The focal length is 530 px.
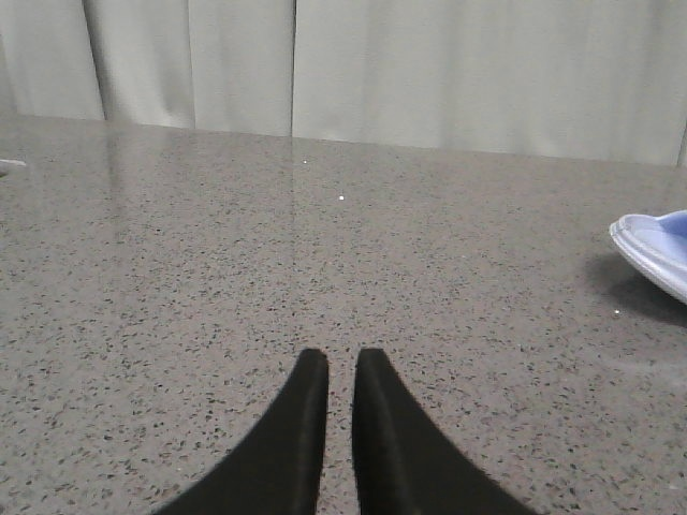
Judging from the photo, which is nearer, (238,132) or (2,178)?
(2,178)

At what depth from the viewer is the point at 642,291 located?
32.9 centimetres

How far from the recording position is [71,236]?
36.3 cm

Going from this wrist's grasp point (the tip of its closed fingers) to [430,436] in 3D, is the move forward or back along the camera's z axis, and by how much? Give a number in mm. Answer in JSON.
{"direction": "back", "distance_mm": 36}

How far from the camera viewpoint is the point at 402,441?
0.255 feet

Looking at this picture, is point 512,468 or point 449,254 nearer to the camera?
point 512,468

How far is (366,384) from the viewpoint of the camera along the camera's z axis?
0.313 ft

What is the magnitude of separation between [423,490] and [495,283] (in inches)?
10.87

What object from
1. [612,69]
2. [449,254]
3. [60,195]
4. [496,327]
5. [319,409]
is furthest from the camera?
[612,69]

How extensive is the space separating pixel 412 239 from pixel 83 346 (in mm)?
223

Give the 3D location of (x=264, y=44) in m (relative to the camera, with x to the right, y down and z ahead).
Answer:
(-0.086, -0.208, 0.576)

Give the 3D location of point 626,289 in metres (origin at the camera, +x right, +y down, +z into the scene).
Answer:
(0.174, 0.033, 0.330)

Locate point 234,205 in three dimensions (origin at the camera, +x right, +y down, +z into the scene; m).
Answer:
(-0.089, -0.025, 0.429)

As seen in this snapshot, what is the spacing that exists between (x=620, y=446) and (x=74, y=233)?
346 mm

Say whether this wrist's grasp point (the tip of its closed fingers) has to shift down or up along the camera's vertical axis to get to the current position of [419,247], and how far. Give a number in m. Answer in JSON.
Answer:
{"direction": "up", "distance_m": 0.025}

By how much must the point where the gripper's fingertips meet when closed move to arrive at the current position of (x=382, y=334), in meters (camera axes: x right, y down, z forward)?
(0.020, 0.018, 0.159)

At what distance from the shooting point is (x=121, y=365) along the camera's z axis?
0.801ft

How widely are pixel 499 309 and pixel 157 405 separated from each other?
18.7 cm

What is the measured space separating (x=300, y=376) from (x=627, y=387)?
0.683 feet

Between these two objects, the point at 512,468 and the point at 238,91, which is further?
the point at 238,91

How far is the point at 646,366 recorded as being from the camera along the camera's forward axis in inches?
10.27

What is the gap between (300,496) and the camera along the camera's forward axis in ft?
0.207

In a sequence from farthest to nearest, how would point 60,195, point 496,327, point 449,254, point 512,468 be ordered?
point 60,195 > point 449,254 > point 496,327 > point 512,468

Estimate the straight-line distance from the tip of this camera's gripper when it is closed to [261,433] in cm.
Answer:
4.0

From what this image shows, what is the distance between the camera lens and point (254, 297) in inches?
11.89

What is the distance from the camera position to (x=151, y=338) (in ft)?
0.865

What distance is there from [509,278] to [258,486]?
29.5 cm
